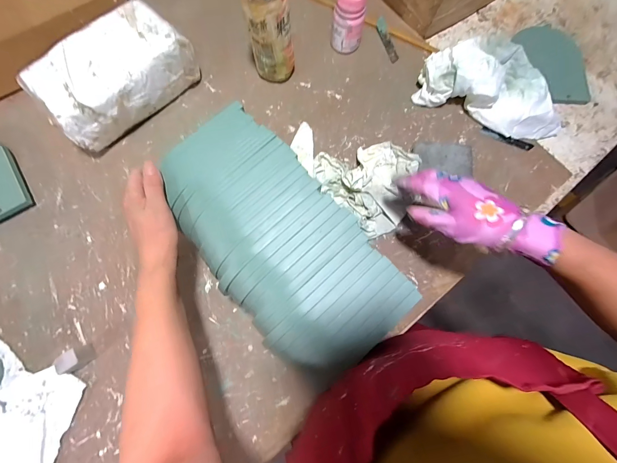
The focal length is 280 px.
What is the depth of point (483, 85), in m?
0.45
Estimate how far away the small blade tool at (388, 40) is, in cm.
56.0
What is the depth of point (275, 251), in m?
0.31
